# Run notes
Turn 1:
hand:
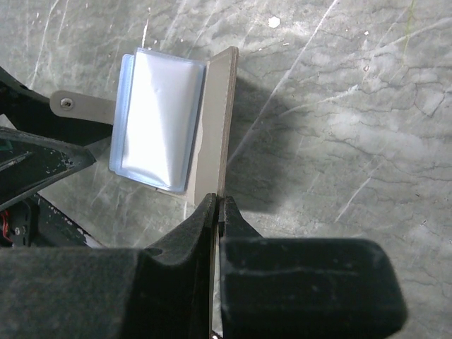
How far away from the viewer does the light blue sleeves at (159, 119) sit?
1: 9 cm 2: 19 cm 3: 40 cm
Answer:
2: 19 cm
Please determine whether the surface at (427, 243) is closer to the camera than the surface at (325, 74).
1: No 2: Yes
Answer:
2: Yes
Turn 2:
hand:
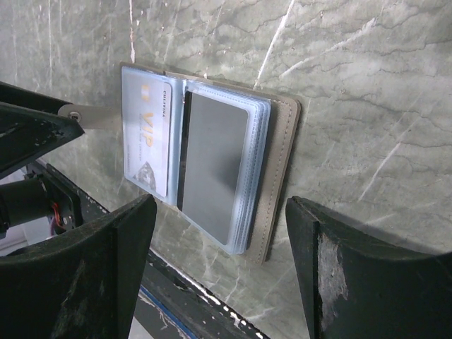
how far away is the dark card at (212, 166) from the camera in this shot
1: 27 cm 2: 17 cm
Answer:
2: 17 cm
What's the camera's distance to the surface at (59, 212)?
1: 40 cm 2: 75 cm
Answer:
1: 40 cm
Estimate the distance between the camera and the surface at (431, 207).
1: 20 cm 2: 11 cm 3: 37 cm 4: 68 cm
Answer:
2: 11 cm
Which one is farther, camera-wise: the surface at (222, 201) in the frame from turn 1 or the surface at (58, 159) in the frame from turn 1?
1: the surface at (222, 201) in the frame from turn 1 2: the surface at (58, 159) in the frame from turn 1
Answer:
2: the surface at (58, 159) in the frame from turn 1
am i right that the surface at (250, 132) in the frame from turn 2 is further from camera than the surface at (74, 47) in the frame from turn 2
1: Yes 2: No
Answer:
2: No
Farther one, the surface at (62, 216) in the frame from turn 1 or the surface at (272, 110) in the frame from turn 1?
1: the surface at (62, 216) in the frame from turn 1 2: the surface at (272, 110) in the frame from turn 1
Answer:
1: the surface at (62, 216) in the frame from turn 1
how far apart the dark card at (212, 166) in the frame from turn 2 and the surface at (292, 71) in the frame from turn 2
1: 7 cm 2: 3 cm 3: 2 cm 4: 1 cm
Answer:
1: 7 cm
